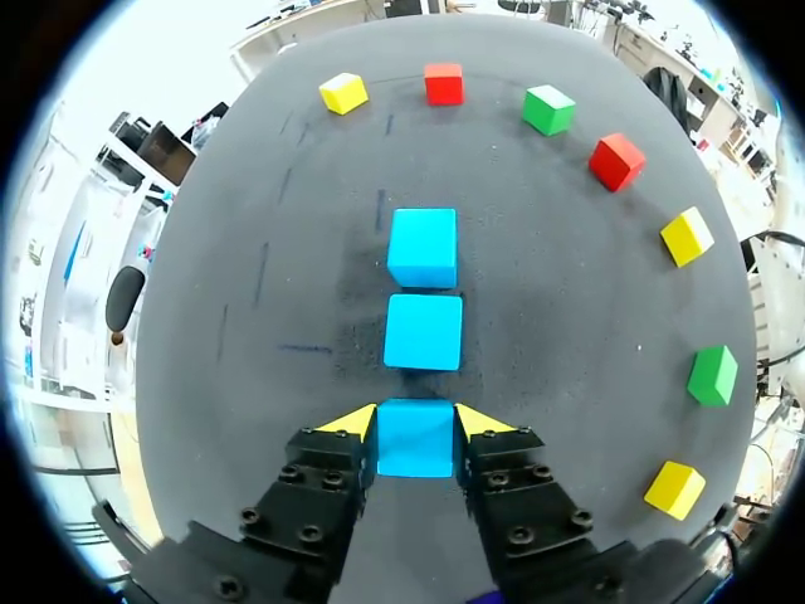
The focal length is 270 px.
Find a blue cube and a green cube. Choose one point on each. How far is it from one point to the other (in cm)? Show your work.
Blue cube: pixel (423, 248), depth ≈ 11.4 cm
Green cube: pixel (549, 110), depth ≈ 13.4 cm
Offset across the image ≈ 15.0 cm
Depth offset = 13.4 - 11.4 = 2.0 cm
Straight-line distance = √(offset across the image² + depth offset²) = √(15.0² + 2.0²) = 15.1 cm
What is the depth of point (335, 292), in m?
0.15
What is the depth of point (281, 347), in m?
0.14
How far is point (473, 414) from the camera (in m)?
0.09
